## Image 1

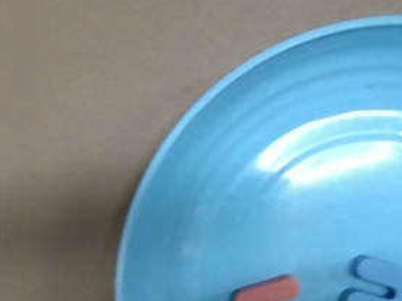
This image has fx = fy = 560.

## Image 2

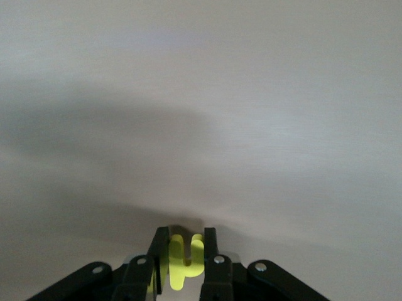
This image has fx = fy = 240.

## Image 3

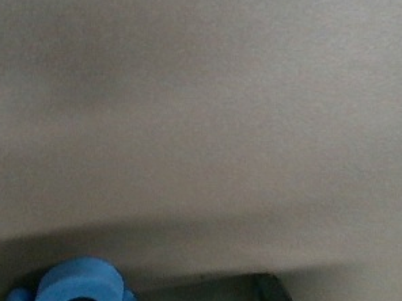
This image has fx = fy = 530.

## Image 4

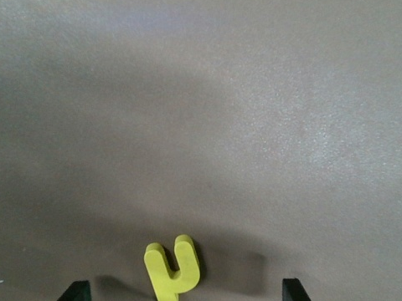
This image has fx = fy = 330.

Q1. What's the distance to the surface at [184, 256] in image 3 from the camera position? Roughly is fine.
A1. 14 cm from the camera.

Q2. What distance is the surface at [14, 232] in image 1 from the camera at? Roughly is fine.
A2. 22 cm or so.

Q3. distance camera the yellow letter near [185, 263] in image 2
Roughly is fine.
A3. Around 15 cm.

